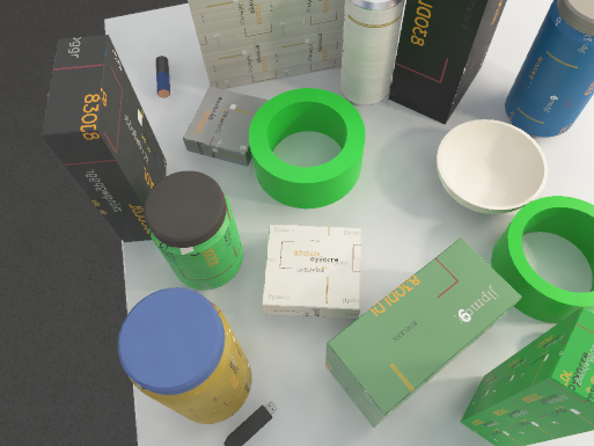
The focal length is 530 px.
Q1. What's the spatial distance between the box seen at x=102, y=132 and point x=34, y=363? Reply in plain English.
A1. Roughly 1.162 meters in a straight line.

Q2. How far away from the viewer does point x=357, y=8 sit? Reply in plain English.
A2. It's about 0.456 meters away.

Q3. How far from the camera would you say point x=195, y=337 is? Reply in plain English.
A3. Roughly 0.314 meters from the viewpoint.

